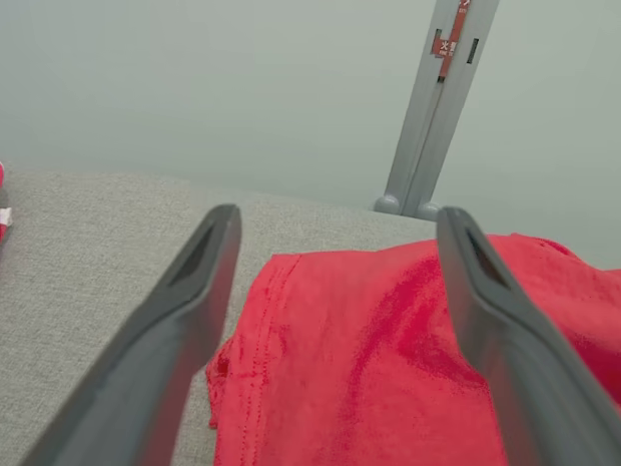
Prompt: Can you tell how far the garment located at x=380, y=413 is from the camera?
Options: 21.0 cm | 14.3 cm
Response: 21.0 cm

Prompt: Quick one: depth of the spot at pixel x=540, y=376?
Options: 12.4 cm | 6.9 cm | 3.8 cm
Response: 6.9 cm

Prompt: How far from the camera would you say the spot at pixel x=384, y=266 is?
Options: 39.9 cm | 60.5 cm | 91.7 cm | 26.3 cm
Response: 26.3 cm

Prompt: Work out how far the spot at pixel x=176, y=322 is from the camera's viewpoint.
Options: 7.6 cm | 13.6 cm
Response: 7.6 cm

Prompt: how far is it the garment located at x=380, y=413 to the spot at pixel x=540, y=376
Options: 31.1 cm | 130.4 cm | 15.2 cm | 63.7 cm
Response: 15.2 cm

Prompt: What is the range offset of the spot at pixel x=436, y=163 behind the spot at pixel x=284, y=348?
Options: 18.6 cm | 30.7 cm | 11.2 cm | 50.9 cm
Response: 50.9 cm

